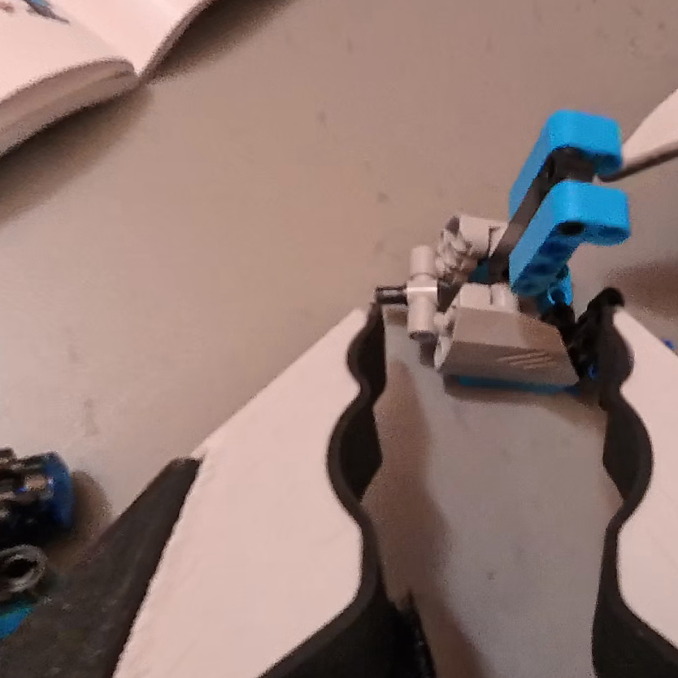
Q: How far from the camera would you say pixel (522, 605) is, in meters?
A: about 0.153 m
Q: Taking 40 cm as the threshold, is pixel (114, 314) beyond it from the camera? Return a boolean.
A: false
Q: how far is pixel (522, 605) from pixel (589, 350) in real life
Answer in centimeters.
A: about 6.7 cm
